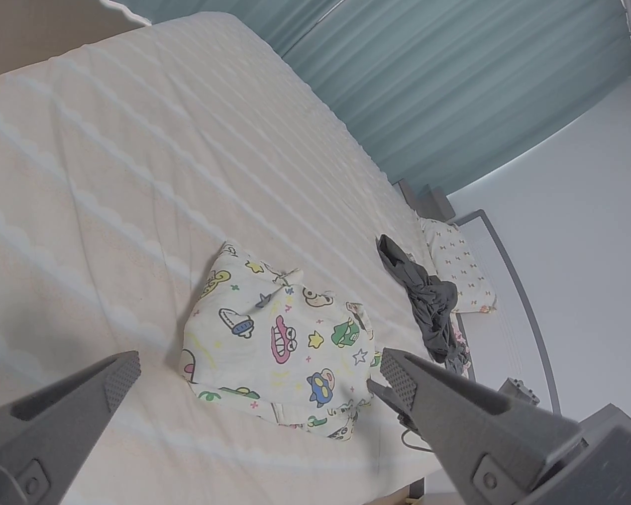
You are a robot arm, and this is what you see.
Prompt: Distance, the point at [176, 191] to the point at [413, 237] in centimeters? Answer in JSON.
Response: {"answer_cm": 128.1}

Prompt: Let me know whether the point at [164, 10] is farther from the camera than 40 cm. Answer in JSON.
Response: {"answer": true}

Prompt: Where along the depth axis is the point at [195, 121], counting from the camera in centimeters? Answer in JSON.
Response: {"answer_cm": 36.1}

